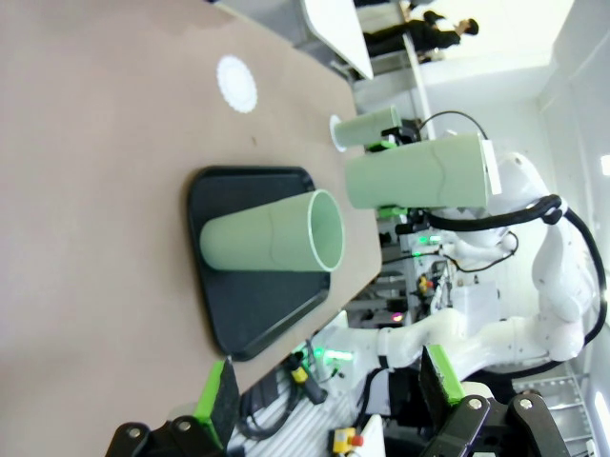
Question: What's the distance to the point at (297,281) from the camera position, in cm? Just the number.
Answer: 60.7

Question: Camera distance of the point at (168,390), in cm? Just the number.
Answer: 33.7

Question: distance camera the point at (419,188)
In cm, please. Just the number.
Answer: 36.2

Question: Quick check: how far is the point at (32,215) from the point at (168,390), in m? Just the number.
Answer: 0.232

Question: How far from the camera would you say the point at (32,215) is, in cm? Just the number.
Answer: 23.2

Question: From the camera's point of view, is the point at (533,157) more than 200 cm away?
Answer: Yep.

